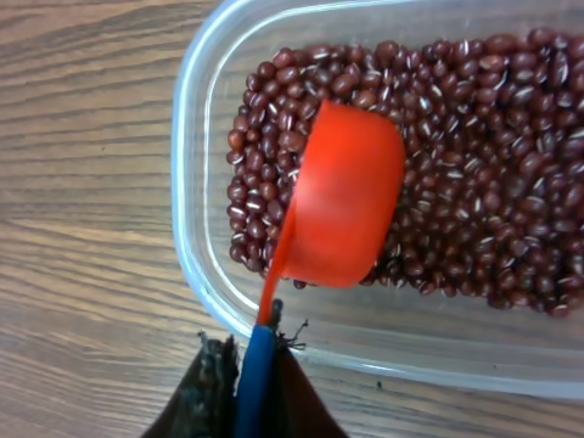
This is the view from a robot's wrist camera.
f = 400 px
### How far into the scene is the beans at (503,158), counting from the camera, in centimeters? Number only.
13.9

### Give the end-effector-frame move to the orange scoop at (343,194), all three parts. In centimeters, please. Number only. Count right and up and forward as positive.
(2.5, 3.1, 3.3)

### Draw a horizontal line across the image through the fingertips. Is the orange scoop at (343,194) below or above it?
above

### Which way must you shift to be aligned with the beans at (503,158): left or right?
right

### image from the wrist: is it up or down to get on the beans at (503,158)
up

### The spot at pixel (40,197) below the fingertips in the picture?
no

